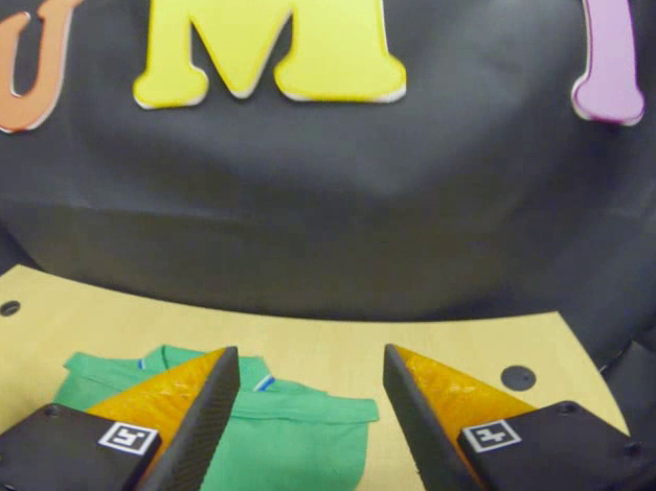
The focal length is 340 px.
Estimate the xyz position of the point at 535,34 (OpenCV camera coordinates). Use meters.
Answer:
(0.262, -0.275, 0.269)

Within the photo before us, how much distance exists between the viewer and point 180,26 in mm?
308

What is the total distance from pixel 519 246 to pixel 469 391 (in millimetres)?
392

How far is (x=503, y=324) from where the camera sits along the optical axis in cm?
47.6

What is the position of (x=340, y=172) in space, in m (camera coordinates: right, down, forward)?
(0.016, -0.097, 0.389)

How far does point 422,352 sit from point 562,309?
0.29 meters

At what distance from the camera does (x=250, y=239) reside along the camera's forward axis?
0.45 metres

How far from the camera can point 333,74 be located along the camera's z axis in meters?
0.33

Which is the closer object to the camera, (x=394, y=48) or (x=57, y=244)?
(x=394, y=48)

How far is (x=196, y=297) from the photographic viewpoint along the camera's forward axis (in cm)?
52.2

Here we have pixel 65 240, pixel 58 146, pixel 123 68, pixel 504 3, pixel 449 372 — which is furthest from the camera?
pixel 65 240

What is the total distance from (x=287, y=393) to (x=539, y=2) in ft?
2.09

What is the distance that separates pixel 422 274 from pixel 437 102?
260 millimetres

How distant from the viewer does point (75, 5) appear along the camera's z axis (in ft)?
0.87

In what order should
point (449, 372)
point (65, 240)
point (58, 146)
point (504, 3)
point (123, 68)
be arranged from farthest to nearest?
1. point (65, 240)
2. point (58, 146)
3. point (123, 68)
4. point (504, 3)
5. point (449, 372)

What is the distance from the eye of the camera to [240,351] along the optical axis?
0.44m

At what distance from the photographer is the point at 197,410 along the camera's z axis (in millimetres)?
91

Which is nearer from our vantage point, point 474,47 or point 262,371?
point 474,47

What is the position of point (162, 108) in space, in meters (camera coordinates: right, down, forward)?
(-0.216, -0.200, 0.365)

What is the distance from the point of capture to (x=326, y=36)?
310mm

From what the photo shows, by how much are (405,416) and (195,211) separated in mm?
405

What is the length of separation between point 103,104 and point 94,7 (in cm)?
18.9

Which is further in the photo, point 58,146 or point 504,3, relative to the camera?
point 58,146
